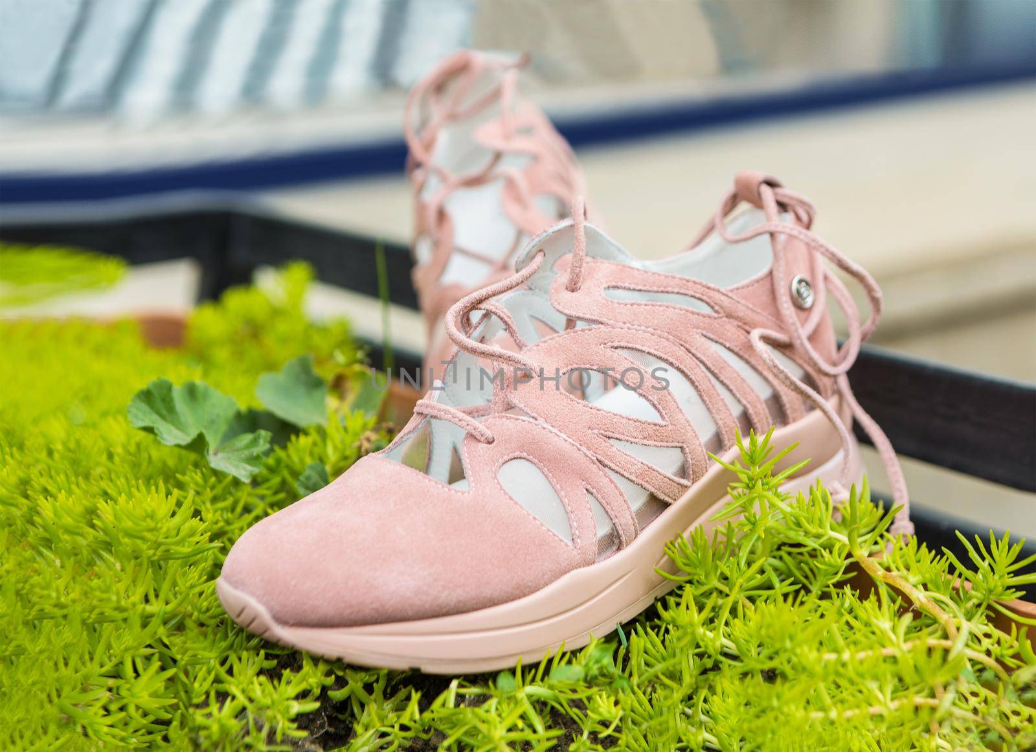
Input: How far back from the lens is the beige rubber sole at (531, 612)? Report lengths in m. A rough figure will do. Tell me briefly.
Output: From the lens, the beige rubber sole at (531, 612) is about 0.42 m away.
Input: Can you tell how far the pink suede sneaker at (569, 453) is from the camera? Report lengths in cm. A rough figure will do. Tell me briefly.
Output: The estimated depth of the pink suede sneaker at (569, 453) from the camera is 44 cm.
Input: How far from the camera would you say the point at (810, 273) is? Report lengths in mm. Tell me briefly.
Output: The point at (810, 273) sits 496 mm from the camera.
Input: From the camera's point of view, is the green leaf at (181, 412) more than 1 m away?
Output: No.
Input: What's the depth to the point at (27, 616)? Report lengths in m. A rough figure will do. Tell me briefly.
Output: The depth of the point at (27, 616) is 0.42 m.
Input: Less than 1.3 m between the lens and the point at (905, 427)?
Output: Yes.
